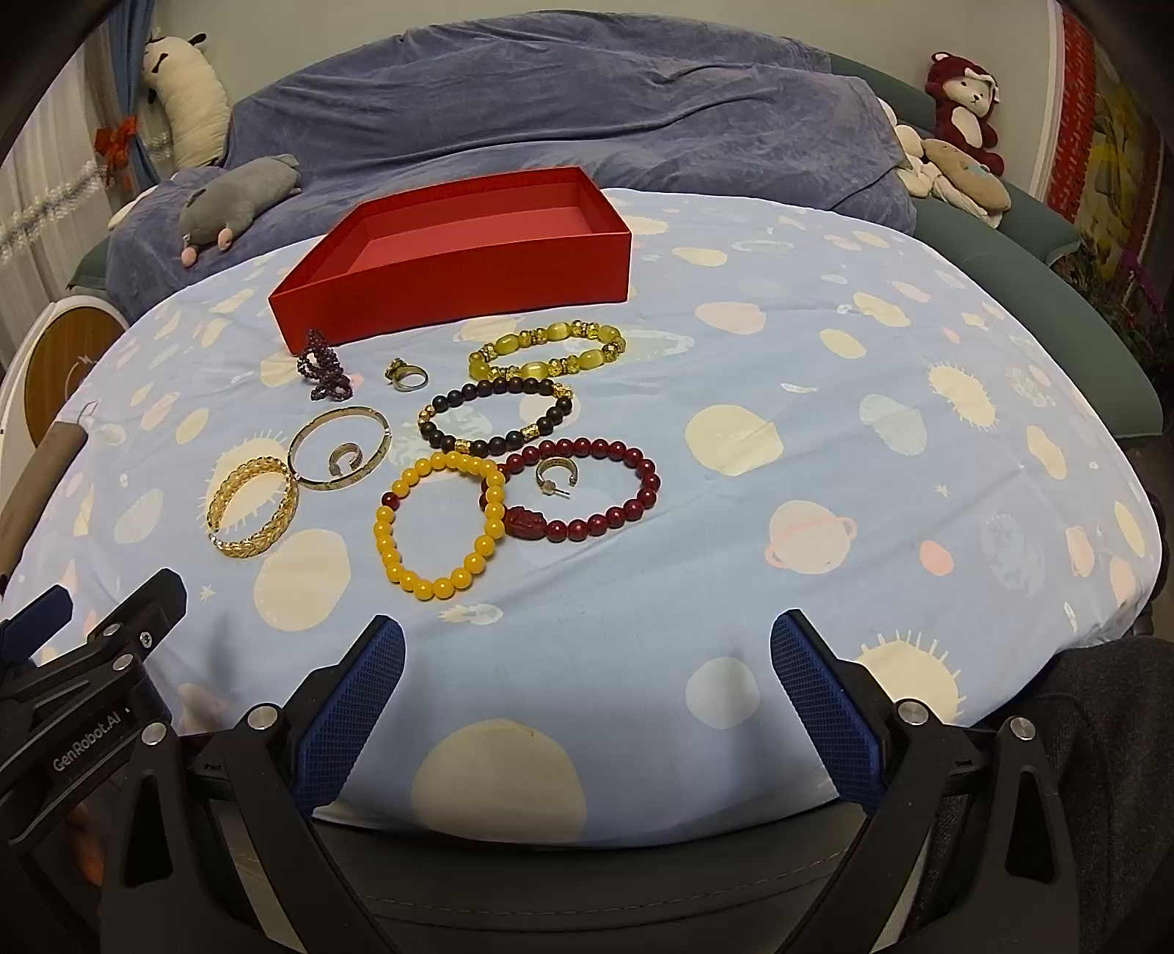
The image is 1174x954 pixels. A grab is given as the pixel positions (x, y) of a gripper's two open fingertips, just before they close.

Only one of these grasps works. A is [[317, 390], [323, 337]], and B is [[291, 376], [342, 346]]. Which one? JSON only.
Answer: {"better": "B", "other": "blocked"}

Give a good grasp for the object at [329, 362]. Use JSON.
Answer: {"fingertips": [[305, 379], [335, 343]]}

